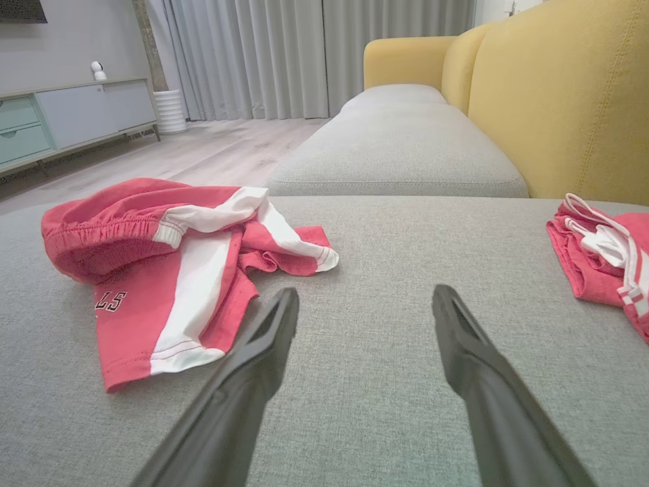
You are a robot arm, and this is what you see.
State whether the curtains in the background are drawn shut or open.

drawn shut

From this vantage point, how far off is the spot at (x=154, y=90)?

339.8 cm

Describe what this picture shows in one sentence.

Two gripper fingers reach over a gray sofa seat with a crumpled red and white garment on the left and a folded red and white one on the right, in a living room with a cabinet and curtains behind.

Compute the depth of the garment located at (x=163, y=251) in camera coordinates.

27.6 cm

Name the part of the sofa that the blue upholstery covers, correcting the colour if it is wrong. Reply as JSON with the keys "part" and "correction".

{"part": "backrest", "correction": "The upholstery on the backrest is yellow, not blue."}

